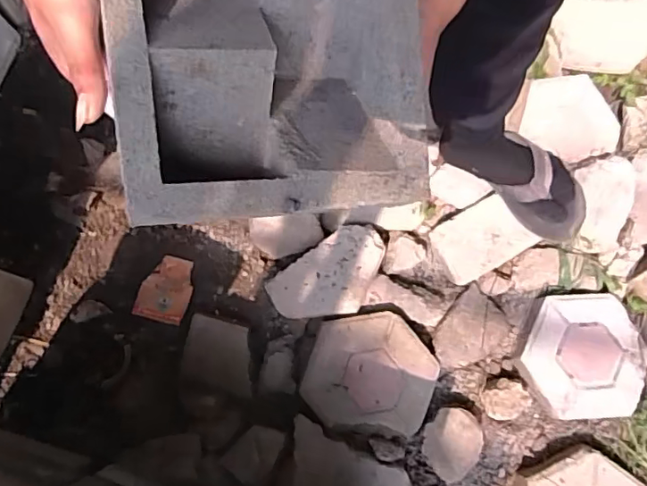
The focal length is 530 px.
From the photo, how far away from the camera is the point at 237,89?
0.352 metres

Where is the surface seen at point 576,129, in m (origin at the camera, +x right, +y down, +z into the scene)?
(0.451, -0.199, 0.959)

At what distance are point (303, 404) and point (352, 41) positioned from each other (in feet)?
1.868

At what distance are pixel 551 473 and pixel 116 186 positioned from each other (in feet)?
2.803

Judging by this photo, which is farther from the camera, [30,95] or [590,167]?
[30,95]

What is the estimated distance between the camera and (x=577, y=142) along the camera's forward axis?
955 mm

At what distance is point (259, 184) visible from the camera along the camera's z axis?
337 mm

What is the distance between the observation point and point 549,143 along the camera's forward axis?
3.102ft

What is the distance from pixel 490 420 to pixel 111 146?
0.820m

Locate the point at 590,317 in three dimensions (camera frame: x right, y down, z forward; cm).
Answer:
(43.8, 12.4, 85.9)

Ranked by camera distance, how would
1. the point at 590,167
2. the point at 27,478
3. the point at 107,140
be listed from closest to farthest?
1. the point at 27,478
2. the point at 590,167
3. the point at 107,140

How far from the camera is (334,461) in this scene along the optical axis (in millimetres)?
782

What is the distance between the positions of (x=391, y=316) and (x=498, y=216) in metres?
0.248

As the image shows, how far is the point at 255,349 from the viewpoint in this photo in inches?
34.01

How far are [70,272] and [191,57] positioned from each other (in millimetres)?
697

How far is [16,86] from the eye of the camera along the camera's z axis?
101.2 cm

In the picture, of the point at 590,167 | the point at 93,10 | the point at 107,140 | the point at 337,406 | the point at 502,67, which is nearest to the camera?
the point at 93,10

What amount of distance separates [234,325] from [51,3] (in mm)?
569

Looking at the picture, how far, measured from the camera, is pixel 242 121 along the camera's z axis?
36.9 cm

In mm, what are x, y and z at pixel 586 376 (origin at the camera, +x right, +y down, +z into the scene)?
(419, 213, 827)

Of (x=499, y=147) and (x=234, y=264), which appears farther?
(x=234, y=264)

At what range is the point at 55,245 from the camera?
0.942 metres
